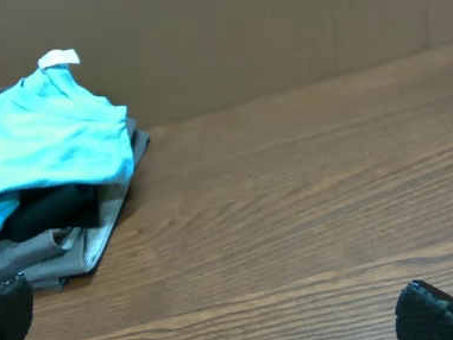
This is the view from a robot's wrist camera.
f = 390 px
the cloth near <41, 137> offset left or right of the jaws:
left by 18 cm
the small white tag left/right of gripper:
left
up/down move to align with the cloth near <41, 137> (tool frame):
down by 8 cm
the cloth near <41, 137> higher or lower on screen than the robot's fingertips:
higher
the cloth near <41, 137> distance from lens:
39 cm
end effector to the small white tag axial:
39 cm
